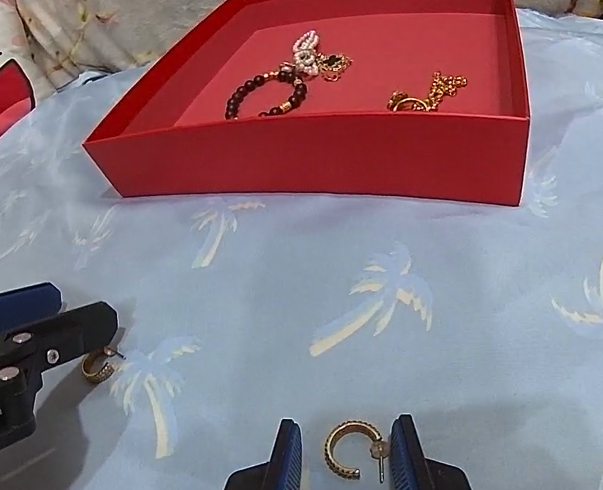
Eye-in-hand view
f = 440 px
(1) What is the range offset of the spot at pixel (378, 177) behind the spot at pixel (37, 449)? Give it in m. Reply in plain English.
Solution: Just about 0.058 meters.
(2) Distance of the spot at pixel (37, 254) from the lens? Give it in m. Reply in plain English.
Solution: It's 0.253 meters away.
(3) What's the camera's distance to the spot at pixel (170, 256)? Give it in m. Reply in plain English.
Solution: It's roughly 0.210 meters from the lens.
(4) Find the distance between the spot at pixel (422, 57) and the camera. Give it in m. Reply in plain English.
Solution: About 0.288 meters.
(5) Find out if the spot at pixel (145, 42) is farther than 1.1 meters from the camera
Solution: no
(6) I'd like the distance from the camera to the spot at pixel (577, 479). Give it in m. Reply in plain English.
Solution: About 0.092 meters from the camera.
